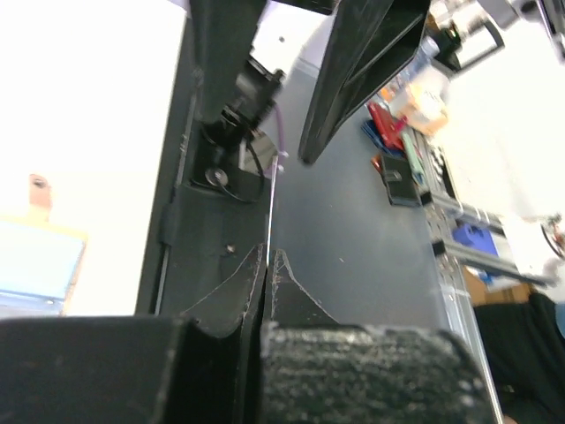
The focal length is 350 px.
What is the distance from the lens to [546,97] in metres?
2.086

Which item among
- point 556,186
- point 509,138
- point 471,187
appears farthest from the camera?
point 471,187

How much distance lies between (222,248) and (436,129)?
0.680 meters

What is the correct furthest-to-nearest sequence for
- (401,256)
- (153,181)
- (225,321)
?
1. (401,256)
2. (153,181)
3. (225,321)

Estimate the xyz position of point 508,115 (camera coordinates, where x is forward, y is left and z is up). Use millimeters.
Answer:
(2273, -1506, 666)

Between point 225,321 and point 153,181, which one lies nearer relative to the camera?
point 225,321

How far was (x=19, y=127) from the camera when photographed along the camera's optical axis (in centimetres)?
38.4

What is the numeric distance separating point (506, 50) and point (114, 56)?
2759 millimetres

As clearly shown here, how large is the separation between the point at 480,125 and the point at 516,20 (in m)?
2.110

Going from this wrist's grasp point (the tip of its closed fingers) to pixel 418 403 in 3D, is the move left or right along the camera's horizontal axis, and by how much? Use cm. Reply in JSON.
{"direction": "right", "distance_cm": 1.7}

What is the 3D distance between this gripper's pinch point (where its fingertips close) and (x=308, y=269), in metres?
0.368

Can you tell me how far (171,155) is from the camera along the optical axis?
47.6cm

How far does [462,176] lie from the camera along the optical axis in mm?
2475

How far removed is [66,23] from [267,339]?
0.600 meters

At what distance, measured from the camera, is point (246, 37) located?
17.4 centimetres

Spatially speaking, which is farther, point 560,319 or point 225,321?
point 560,319

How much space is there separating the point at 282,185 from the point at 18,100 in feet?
1.169

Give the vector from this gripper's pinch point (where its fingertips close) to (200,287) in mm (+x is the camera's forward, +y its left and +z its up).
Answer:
(265, 90, -68)

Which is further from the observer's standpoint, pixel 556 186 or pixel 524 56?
pixel 524 56

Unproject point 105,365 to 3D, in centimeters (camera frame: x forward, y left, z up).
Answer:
(3.1, 1.6, -1.4)

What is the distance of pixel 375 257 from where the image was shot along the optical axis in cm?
59.5

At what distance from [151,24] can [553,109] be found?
2372 millimetres

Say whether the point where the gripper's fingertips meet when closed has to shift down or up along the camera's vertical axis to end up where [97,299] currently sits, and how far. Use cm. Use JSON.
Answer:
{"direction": "down", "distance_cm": 6.8}

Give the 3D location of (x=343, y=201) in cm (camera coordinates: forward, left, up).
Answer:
(61.5, -11.2, 2.5)

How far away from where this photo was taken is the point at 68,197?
14.93 inches

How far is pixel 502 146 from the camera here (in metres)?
2.259

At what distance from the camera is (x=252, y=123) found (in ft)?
1.494
